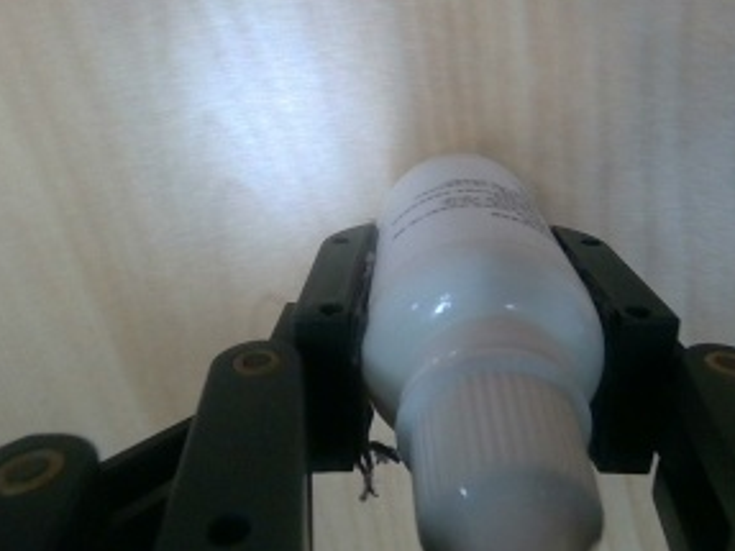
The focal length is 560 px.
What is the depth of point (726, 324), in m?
0.132
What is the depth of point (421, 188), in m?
0.092
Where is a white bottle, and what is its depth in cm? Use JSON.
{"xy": [482, 342], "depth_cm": 6.6}
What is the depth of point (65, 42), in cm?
11.9
